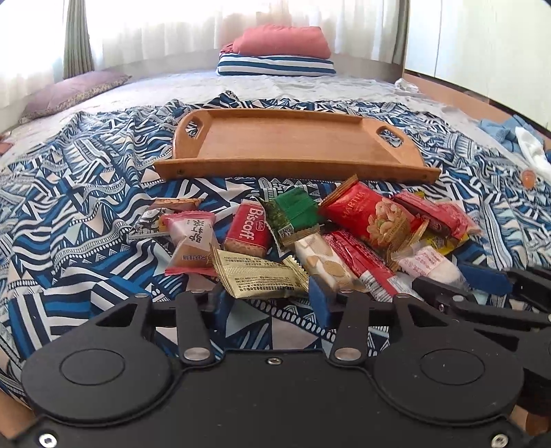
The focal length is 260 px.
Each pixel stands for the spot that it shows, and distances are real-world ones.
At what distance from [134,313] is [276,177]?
235 mm

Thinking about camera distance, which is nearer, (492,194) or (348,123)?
(492,194)

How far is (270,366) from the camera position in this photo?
0.06m

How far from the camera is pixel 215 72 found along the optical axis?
1.26m

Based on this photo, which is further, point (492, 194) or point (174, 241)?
point (492, 194)

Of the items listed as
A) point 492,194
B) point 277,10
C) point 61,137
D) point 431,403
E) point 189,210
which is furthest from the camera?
point 277,10

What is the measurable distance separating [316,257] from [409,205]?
11.1cm

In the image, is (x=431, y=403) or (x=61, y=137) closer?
(x=431, y=403)

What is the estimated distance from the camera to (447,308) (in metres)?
0.11

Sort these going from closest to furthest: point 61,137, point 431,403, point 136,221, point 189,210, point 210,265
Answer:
point 431,403, point 210,265, point 136,221, point 189,210, point 61,137

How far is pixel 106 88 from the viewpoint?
1110mm

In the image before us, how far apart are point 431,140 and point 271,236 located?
1.479 ft

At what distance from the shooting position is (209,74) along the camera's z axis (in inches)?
46.77

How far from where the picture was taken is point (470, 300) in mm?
104

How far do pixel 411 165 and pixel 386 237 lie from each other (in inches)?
7.07

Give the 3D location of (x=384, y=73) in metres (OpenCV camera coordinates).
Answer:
(0.818, -1.067, 1.568)

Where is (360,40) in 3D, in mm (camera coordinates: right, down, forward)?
(600, -1233, 1410)

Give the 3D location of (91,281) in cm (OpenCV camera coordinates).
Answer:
(-13.1, 4.6, 14.7)

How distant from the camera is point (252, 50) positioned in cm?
116.4

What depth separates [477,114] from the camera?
883mm

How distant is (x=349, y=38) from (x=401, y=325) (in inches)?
74.74

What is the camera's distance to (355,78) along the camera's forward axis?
1314 mm

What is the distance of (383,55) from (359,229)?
1883 mm
